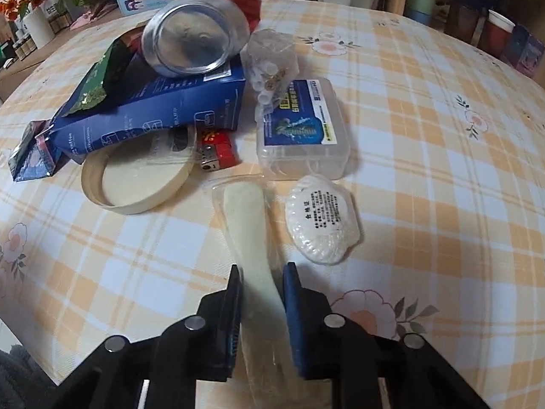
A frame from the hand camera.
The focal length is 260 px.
Prompt: Quick one: is the white round pack under 20 mm wide?
Response: No.

Prompt: Range to the white round pack (mm)?
Response: 129 mm.

